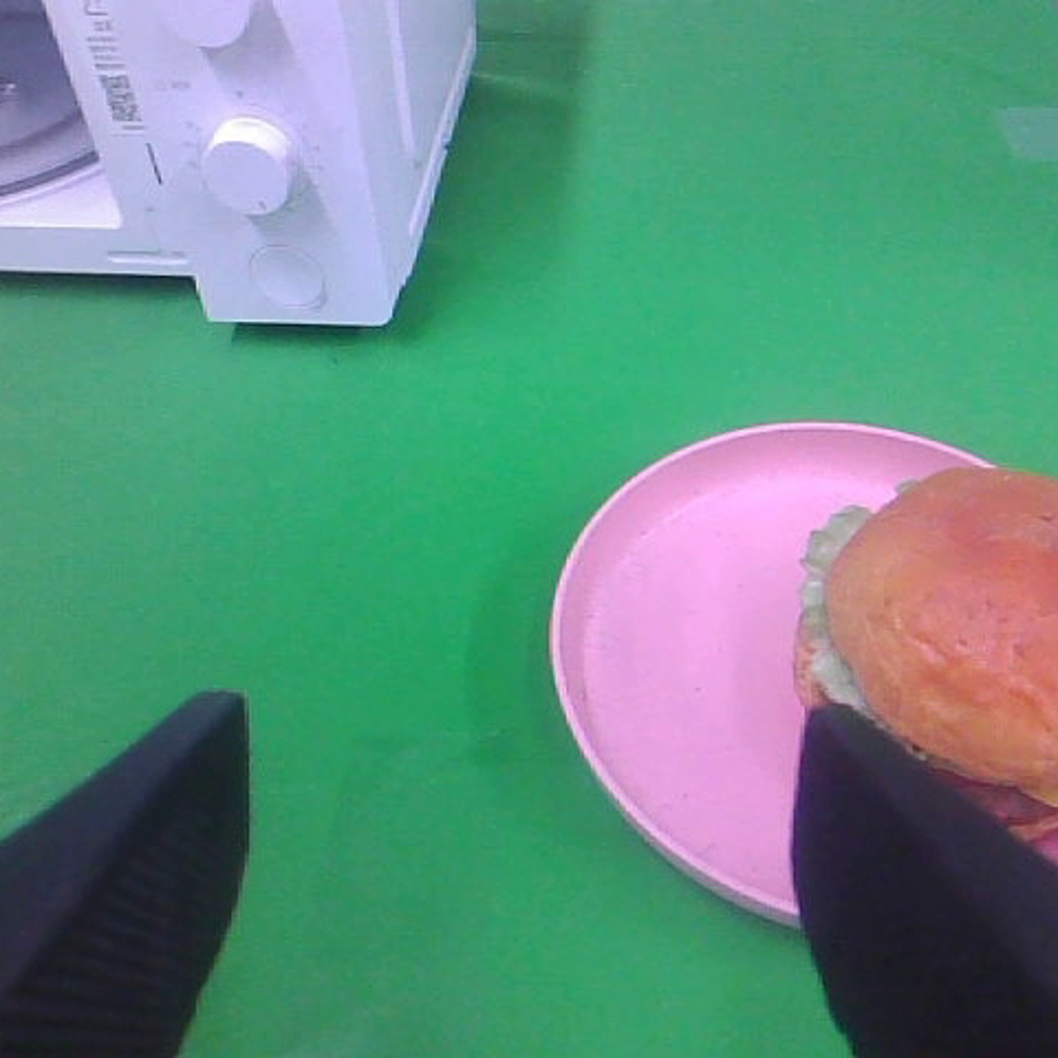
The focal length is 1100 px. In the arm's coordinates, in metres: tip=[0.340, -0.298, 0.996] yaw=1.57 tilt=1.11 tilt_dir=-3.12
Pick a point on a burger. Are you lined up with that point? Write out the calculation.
Burger: pixel (1006, 629)
Spot straight below the gripper: below the picture
Offset right in the picture ≈ 0.126 m
Offset up in the picture ≈ 0.118 m
Picture right, in the arm's axes = (cos(yaw), sin(yaw)) = (cos(1.57), sin(1.57)) = (0.001, 1.000)
Picture up, in the arm's axes = (-sin(yaw), cos(yaw)) = (-1.000, 0.001)
Move = offset right × picture right + offset up × picture up = 0.126 × (0.001, 1.000) + 0.118 × (-1.000, 0.001) = (-0.118, 0.126) m
Goal = tip + move = (0.340, -0.298) + (-0.118, 0.126) = (0.222, -0.172) m
Length of the move = √((-0.118)² + 0.126²) = 0.173 m
Lined up (within 0.02 m)? 0.173 ≥ 0.02, so no
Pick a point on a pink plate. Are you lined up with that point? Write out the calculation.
Pink plate: pixel (675, 640)
Spot straight below the gripper: below the picture
Offset right in the picture ≈ 0.048 m
Offset up in the picture ≈ 0.179 m
Picture right, in the arm's axes = (cos(yaw), sin(yaw)) = (cos(1.57), sin(1.57)) = (0.001, 1.000)
Picture up, in the arm's axes = (-sin(yaw), cos(yaw)) = (-1.000, 0.001)
Move = offset right × picture right + offset up × picture up = 0.048 × (0.001, 1.000) + 0.179 × (-1.000, 0.001) = (-0.179, 0.048) m
Goal = tip + move = (0.340, -0.298) + (-0.179, 0.048) = (0.161, -0.250) m
Length of the move = √((-0.179)² + 0.048²) = 0.185 m
Lined up (within 0.02 m)? 0.185 ≥ 0.02, so no
